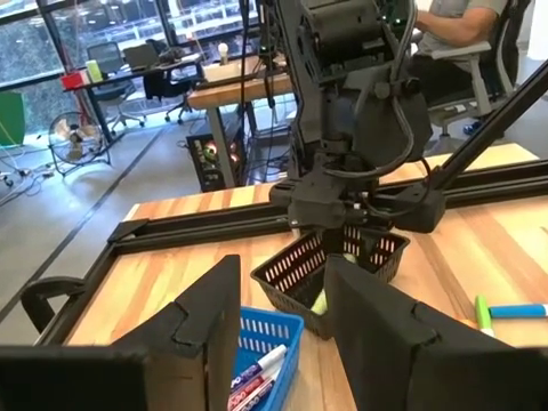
<question>Suppose the picture is shown in a mirror. Does the green marker located at x=481, y=304 then appear on the left?</question>
<answer>yes</answer>
<question>If the photo were flipped vertically, which side would the green marker located at x=481, y=304 be on, left or right?</question>
<answer>right</answer>
